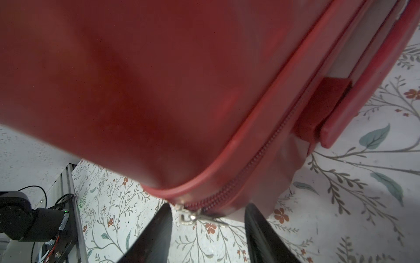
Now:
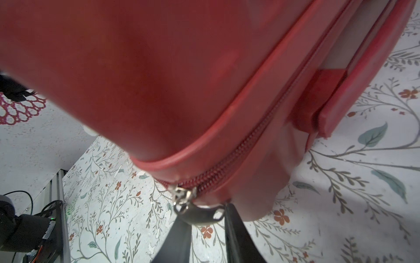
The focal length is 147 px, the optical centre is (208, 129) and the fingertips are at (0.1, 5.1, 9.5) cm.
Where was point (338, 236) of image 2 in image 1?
[335, 235]
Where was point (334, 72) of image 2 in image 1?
[338, 82]
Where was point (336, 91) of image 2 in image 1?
[339, 105]
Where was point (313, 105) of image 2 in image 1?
[315, 118]
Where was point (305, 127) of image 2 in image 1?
[307, 138]
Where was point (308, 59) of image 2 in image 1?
[311, 80]
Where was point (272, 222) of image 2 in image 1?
[272, 220]
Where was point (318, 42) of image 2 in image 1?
[321, 60]
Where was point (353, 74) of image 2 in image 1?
[357, 87]
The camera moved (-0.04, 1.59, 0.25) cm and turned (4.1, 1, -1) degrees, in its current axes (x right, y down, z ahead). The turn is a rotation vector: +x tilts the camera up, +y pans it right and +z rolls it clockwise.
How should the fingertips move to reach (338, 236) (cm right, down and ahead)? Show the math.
Same point in image 1: (335, 235)
Lens distortion: small
Without the rotation = (335, 235) rotated by (-4.1, -1, 1) degrees = (336, 252)
Shift in y = 252 - 236 = 16 px
Pixels from centre = 252 - 129 = 123 px
Depth = (focal length * move down - pixels from centre * move ahead) / shift = (147 * 1.59 - 123 * 0.25) / 16 = (233.73 - 30.75) / 16 = 202.98 / 16 = 12.7 cm
Right of the camera ≈ 11.3 cm
Down from the camera ≈ 8.7 cm
From the fingertips = (right, down, depth) - fingertips = (11.3, 8.7, 12.7) - (0.1, 5.1, 9.5) = (11.2, 3.6, 3.2) cm
Is that point where the fingertips would close? no
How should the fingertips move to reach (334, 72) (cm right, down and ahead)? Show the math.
Same point in image 1: (338, 82)
Lens distortion: small
Without the rotation = (338, 82) rotated by (-4.1, -1, 1) degrees = (332, 96)
Shift in y = 96 - 72 = 24 px
Pixels from centre = 96 - 129 = -33 px
Depth = (focal length * move down - pixels from centre * move ahead) / shift = (147 * 1.59 - (-33) * 0.25) / 24 = (233.73 - (-8.25)) / 24 = 241.98 / 24 = 10.1 cm
Right of the camera ≈ 8.7 cm
Down from the camera ≈ -3.7 cm
From the fingertips = (right, down, depth) - fingertips = (8.7, -3.7, 10.1) - (0.1, 5.1, 9.5) = (8.6, -8.8, 0.6) cm
Is that point where the fingertips would close? no
